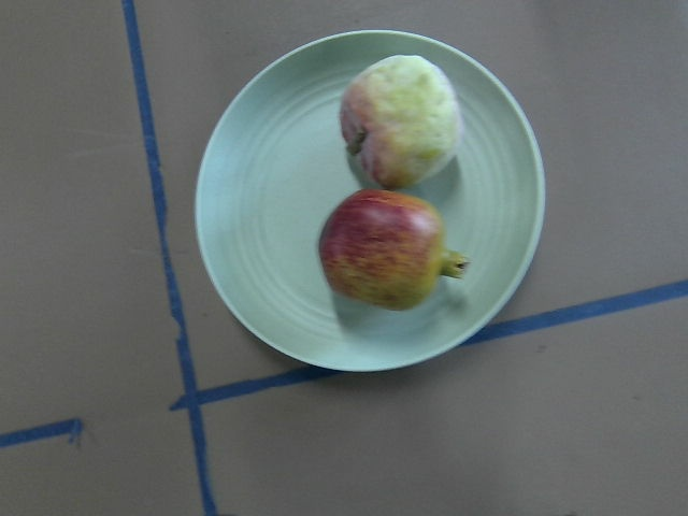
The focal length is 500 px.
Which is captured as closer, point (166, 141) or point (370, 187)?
point (370, 187)

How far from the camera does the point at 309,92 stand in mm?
359

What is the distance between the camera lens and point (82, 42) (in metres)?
0.406

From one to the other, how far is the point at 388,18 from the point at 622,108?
177 millimetres

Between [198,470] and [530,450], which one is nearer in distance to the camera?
[530,450]

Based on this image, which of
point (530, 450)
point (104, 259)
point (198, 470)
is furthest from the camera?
point (104, 259)

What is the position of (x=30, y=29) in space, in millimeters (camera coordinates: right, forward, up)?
(-264, 414, 190)

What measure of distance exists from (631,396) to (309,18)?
348 mm

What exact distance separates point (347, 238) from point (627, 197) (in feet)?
0.642

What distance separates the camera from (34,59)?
16.17 inches

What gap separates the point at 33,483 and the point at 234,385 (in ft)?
0.570

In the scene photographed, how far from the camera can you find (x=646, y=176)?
0.330 meters

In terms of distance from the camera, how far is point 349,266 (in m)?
0.276

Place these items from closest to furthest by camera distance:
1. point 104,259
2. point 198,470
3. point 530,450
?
point 530,450, point 198,470, point 104,259

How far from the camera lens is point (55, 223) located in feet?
1.284

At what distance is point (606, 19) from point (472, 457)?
0.313m

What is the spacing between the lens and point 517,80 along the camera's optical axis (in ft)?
1.145

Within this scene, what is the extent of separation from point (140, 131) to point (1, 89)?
0.135 meters

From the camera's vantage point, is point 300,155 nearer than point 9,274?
Yes

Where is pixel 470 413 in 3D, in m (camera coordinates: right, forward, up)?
(0.083, 0.330, -0.104)

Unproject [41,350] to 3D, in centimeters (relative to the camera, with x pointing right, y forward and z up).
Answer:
(-23.4, 38.1, -7.3)

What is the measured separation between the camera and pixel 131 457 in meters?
0.362

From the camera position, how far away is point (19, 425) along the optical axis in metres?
0.377
